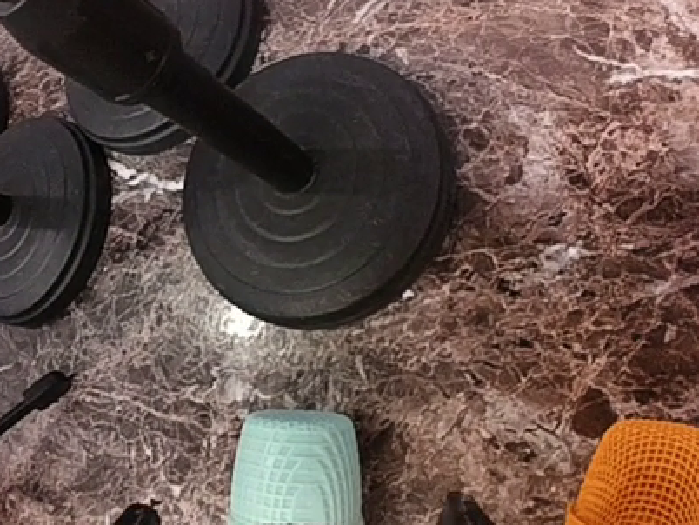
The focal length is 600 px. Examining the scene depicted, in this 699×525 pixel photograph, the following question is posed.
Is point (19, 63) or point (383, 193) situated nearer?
point (383, 193)

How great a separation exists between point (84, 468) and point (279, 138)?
0.179m

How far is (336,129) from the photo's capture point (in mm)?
213

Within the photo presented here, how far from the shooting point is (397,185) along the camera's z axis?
20.3 centimetres

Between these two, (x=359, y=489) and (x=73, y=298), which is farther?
(x=73, y=298)

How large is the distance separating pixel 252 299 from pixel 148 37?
11.7 cm

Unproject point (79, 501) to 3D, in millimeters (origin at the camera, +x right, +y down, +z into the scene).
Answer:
(-124, 114, 244)

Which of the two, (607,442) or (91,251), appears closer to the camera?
(607,442)

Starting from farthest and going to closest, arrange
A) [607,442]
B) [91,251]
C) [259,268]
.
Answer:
[91,251] → [259,268] → [607,442]

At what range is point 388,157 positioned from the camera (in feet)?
0.673

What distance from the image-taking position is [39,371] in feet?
0.871

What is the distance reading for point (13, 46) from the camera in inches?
12.73

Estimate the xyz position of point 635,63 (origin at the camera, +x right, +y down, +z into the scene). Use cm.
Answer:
(10.9, -7.3, 19.8)

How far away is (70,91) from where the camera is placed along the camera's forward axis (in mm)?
270

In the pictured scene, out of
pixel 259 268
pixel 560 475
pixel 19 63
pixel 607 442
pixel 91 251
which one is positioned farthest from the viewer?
pixel 19 63

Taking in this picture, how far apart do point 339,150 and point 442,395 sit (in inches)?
3.68

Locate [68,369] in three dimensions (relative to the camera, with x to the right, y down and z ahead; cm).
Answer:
(-13.3, 5.2, 25.9)

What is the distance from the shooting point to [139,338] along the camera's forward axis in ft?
0.813

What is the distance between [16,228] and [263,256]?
13.9 centimetres

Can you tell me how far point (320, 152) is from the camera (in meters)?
0.213

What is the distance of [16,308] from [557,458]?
245mm

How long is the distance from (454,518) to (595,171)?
148 millimetres

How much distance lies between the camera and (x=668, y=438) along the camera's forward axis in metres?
0.145
